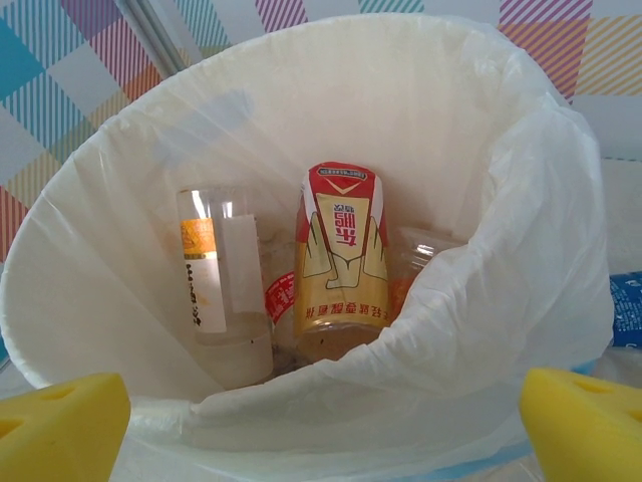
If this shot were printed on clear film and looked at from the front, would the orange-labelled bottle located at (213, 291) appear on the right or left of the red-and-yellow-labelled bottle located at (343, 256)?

left

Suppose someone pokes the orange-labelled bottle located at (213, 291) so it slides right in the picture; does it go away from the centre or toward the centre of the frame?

toward the centre

